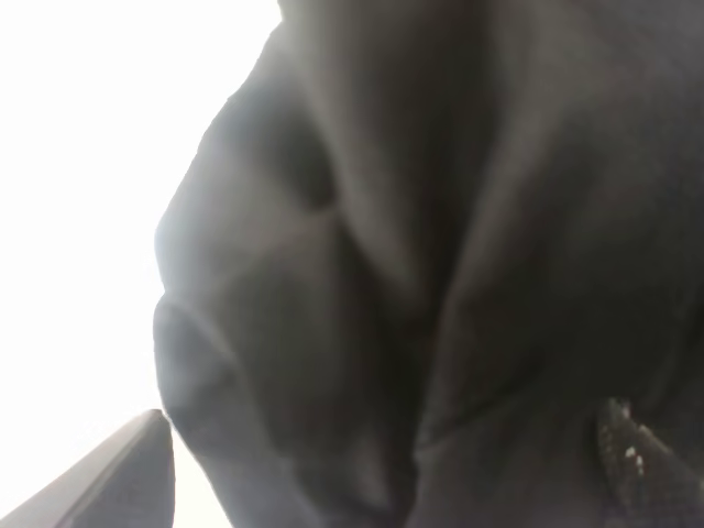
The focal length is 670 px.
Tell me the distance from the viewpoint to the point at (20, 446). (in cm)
25.9
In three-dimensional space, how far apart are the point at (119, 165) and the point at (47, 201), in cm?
3.2
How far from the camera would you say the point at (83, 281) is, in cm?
23.3
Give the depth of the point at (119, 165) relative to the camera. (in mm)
217
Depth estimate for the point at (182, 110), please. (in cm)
20.6
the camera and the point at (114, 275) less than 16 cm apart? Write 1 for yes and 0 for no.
0
